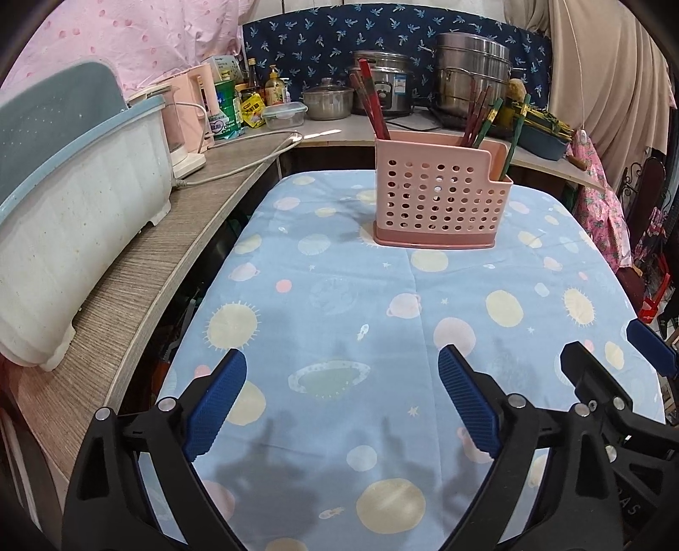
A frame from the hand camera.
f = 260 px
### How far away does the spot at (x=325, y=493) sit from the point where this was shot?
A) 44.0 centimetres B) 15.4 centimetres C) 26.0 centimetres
B

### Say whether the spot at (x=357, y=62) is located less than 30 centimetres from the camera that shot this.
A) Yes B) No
B

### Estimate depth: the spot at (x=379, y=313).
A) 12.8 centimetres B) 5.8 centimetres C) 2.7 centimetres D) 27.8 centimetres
D

